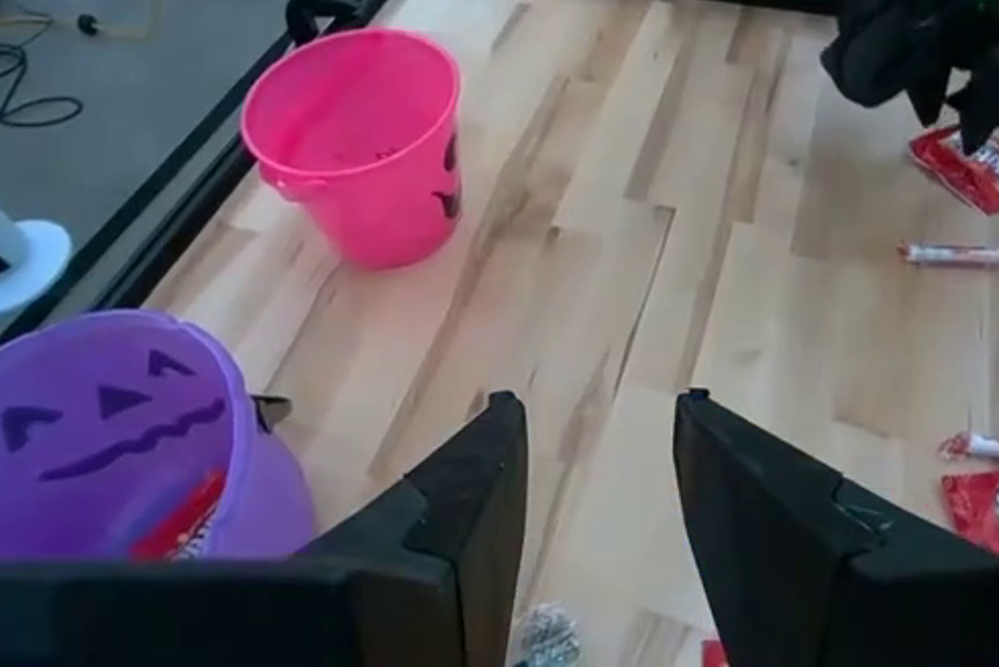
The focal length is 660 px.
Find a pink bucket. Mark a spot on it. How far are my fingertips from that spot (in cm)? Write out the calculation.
Where the fingertips would meet: pixel (603, 421), depth: about 11.0 cm
Pink bucket: pixel (347, 115), depth: about 51.0 cm
Ahead = object depth - fingertip depth = 51.0 - 11.0 = 40.0 cm
Right of the fingertips: about -16.1 cm
Down from the fingertips: about -16.7 cm
Total distance = sqrt(ahead^2 + right^2 + down^2) = sqrt(40.0^2 + (-16.1)^2 + (-16.7)^2) = 46.2 cm
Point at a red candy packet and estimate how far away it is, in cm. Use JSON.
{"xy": [991, 178], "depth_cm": 49.3}
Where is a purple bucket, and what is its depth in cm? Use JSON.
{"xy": [49, 455], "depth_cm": 35.4}
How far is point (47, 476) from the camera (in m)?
0.355
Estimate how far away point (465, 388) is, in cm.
43.7
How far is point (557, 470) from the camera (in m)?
0.401
